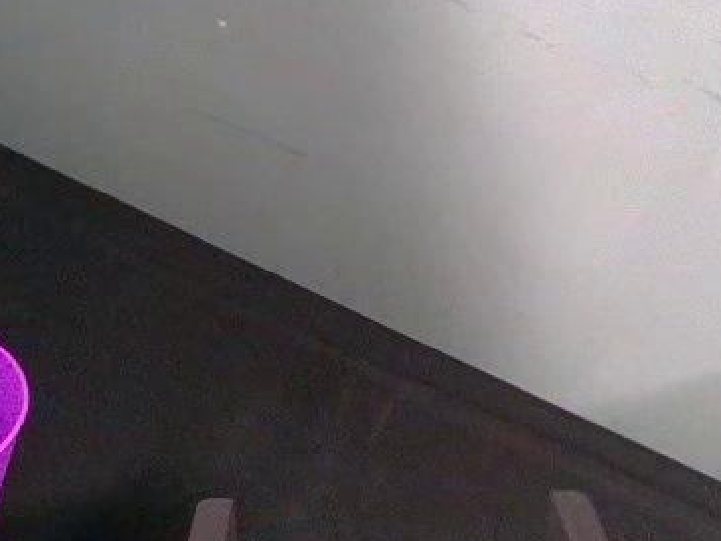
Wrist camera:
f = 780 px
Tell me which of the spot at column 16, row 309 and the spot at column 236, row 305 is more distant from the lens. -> spot at column 236, row 305
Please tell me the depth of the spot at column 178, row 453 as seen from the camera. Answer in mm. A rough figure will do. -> 308
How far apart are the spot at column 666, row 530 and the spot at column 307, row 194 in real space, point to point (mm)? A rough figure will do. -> 473
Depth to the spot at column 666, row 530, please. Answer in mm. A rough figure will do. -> 360
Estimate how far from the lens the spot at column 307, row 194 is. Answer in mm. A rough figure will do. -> 749
